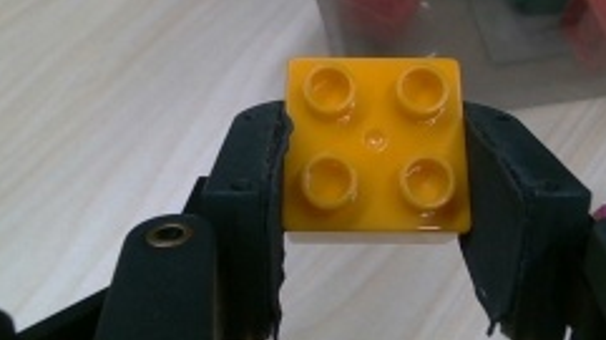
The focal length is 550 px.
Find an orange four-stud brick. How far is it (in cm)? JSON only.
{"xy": [375, 149], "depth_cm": 9.5}
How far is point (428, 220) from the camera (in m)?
0.090
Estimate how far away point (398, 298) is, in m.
0.219
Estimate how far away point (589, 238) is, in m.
0.070
